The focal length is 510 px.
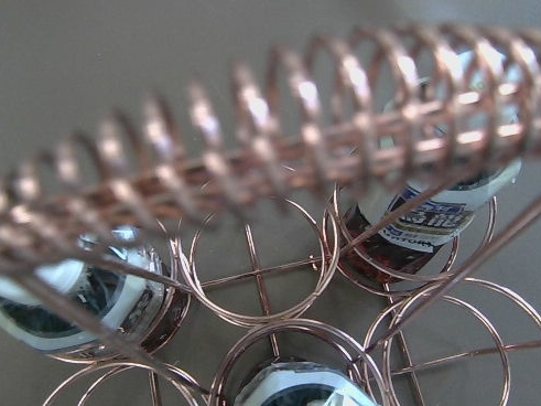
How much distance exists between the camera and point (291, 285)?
1.244ft

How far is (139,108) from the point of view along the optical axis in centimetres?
41.8

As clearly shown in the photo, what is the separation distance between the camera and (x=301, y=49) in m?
0.440

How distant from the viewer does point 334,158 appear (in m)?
0.097

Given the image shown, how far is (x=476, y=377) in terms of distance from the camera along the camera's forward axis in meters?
0.362

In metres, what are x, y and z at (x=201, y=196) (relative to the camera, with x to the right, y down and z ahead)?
(-0.012, -0.001, 0.087)

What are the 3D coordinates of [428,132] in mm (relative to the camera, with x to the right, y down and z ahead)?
(36, -16, 119)

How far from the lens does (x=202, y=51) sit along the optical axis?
437 mm

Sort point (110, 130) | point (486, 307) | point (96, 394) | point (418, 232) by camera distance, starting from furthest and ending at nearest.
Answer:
1. point (110, 130)
2. point (486, 307)
3. point (96, 394)
4. point (418, 232)

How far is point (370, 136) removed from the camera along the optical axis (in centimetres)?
10.3

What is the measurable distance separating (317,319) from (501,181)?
191mm

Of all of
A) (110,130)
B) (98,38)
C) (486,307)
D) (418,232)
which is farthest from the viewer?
(98,38)

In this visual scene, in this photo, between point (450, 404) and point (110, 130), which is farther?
point (110, 130)

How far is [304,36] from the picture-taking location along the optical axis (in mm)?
444

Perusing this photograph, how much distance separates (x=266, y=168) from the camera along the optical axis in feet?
0.284

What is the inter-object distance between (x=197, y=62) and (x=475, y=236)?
264mm

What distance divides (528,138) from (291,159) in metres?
0.061

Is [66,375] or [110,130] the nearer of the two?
[66,375]

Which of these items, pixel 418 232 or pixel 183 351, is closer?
pixel 418 232

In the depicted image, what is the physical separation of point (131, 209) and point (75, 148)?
1.127 feet

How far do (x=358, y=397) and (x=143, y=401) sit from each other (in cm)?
21.6

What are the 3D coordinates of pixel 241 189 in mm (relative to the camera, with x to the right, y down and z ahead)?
(-5, -2, 86)

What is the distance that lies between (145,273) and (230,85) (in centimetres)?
25.1
